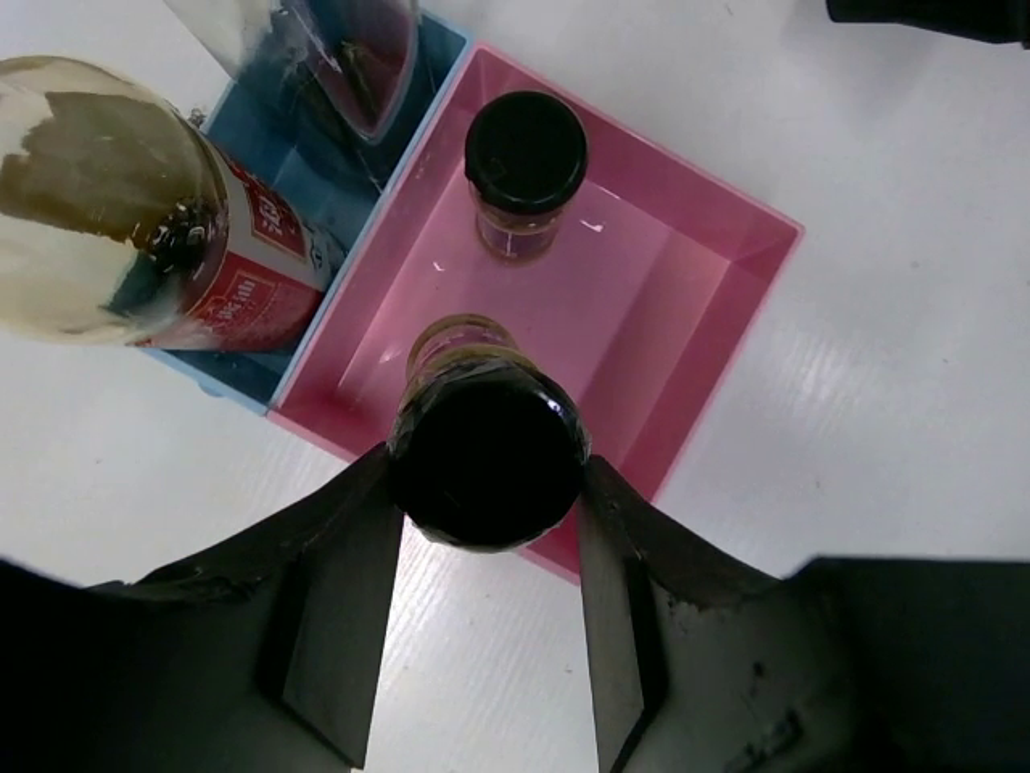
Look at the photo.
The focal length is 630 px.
Query: Is the dark cap at pixel (527, 137) small enough across to fit a 0.022 metres opening? Format: JSON
Result: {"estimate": false}
Query: Checking: how far is the dark cap at pixel (527, 137) from my camera right now? Report lengths in m. Format: JSON
Result: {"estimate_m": 0.205}
